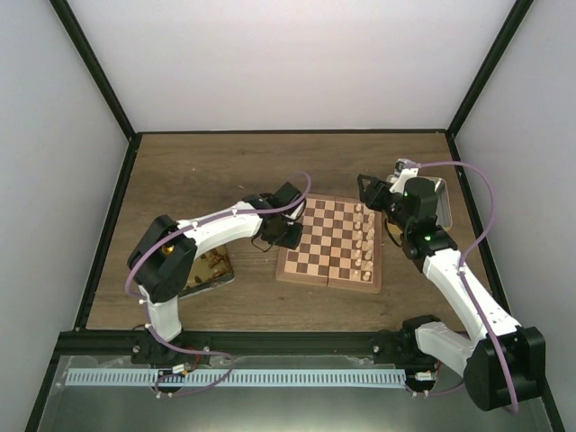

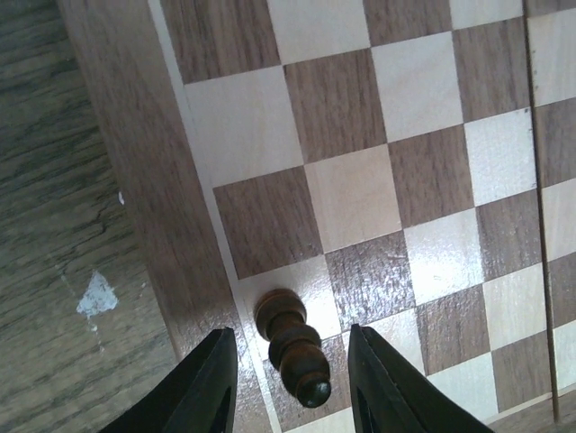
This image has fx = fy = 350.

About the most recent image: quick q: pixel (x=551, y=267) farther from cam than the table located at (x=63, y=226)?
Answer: yes
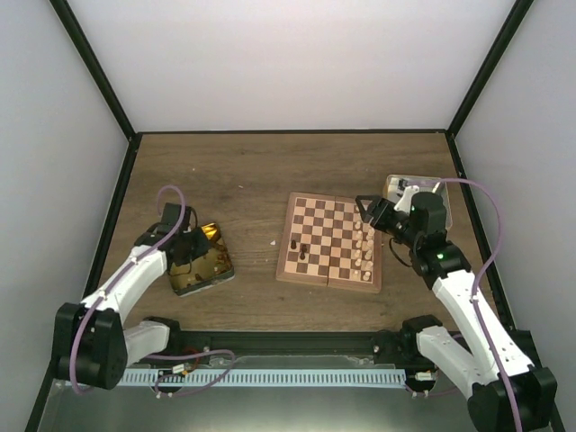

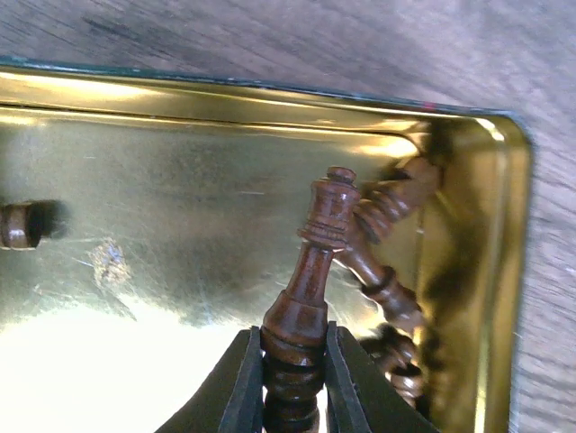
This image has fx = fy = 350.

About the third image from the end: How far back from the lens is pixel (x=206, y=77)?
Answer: roughly 102 mm
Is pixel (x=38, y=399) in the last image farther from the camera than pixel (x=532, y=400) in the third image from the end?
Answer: no
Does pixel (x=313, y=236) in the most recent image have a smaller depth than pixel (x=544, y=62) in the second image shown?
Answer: yes
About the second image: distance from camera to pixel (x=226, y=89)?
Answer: roughly 104 mm
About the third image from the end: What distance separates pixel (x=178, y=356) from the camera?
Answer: roughly 115 mm
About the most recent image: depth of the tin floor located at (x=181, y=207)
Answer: roughly 124 mm
